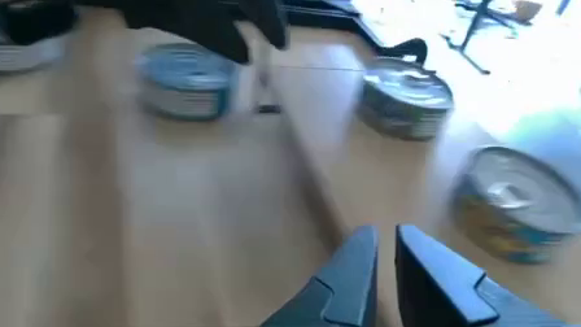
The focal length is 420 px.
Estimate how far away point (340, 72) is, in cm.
42.4
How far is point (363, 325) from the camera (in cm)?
6.1
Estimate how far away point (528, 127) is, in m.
2.628
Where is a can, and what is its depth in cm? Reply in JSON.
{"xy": [519, 206], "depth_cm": 27.0}
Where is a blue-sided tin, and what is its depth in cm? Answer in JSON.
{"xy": [188, 75], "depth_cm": 37.0}
